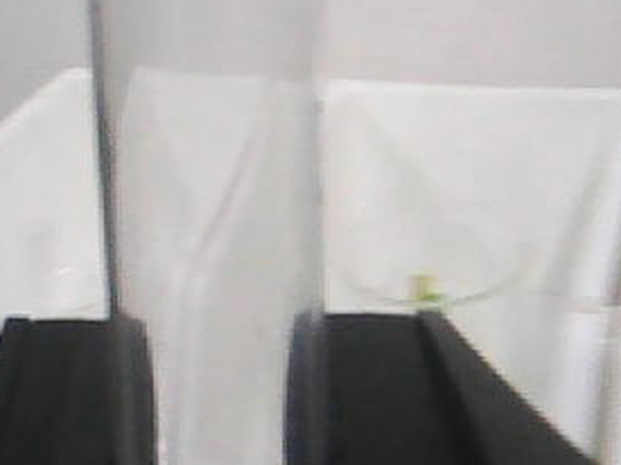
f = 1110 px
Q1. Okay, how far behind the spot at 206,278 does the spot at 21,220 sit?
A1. about 0.452 meters

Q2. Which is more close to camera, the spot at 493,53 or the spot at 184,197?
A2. the spot at 184,197

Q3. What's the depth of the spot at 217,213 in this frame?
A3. about 0.101 meters

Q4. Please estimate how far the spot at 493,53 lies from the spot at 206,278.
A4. about 0.525 meters

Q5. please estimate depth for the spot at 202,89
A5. about 0.099 meters

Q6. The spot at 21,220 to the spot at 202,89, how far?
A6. about 0.474 meters

